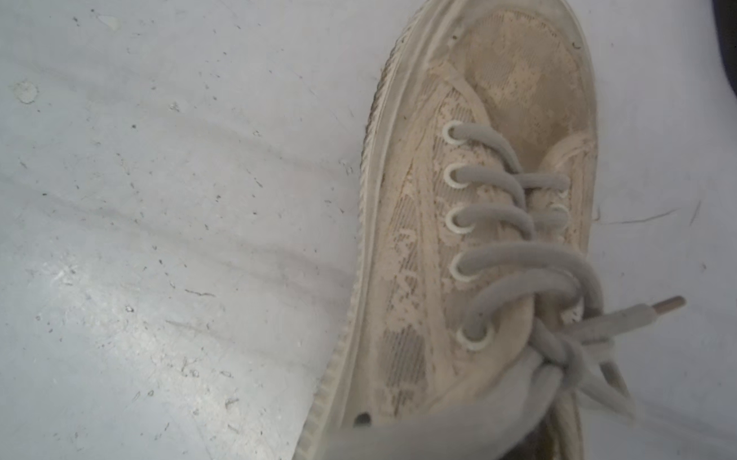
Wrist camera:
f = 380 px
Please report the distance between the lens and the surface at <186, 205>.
0.177 m
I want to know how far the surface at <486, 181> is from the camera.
0.121 m
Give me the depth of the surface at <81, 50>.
0.173 m
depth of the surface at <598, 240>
0.197 m
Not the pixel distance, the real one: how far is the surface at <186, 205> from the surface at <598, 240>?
0.206 m
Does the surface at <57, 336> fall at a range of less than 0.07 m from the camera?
no
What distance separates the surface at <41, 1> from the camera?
0.172 m
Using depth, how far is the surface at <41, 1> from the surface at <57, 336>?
0.141 m
